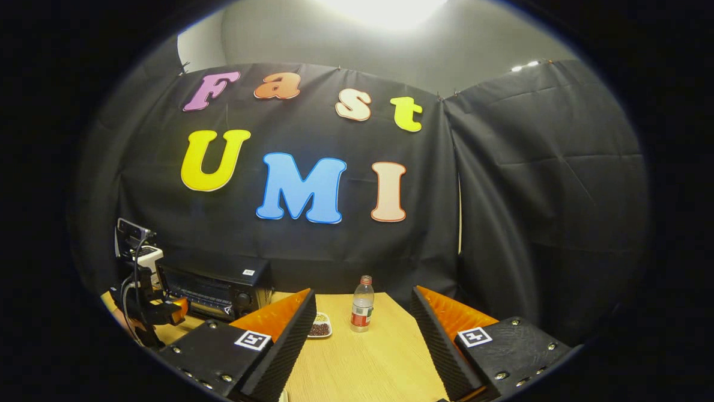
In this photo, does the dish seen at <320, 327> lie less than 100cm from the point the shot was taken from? Yes
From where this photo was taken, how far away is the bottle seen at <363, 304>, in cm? 46.0cm
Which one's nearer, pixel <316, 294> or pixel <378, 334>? Pixel <378, 334>
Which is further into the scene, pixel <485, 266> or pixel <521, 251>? Pixel <485, 266>
